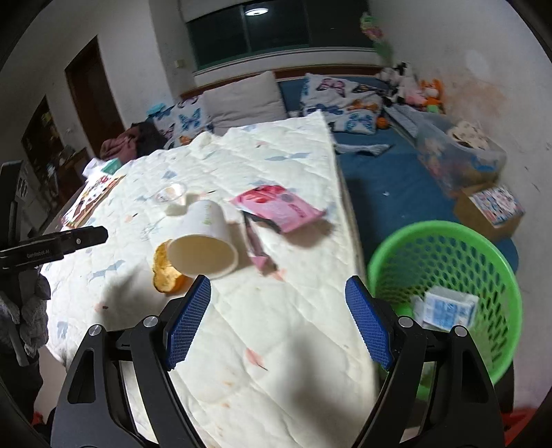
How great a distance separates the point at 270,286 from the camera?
0.705 feet

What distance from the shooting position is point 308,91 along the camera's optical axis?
1.31m

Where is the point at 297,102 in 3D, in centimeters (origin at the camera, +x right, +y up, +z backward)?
(15.0, 91.2, -142.5)

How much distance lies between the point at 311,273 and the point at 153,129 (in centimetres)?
199.5

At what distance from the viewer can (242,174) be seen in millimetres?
398

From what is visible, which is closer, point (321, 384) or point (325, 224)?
point (321, 384)

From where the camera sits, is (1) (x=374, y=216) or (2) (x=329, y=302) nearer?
(2) (x=329, y=302)

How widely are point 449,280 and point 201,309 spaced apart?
16.47 inches

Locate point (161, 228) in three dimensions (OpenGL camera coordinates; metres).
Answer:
(-0.196, -0.010, -0.320)

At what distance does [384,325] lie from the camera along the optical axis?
0.230ft

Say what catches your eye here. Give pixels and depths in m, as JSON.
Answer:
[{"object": "pink wrapper", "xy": [279, 207], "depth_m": 0.239}, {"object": "green basket", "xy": [445, 276], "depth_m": 0.299}, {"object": "thin pink packet", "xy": [257, 248], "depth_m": 0.255}, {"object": "white paper cup", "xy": [204, 238], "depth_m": 0.202}]

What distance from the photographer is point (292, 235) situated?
0.858 feet

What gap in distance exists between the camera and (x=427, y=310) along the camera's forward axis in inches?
11.72

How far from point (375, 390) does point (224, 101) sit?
1743 millimetres

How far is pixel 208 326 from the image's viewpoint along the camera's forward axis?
0.623ft

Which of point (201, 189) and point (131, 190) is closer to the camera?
point (201, 189)

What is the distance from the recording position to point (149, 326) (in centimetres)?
6.6

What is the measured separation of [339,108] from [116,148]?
1850 millimetres
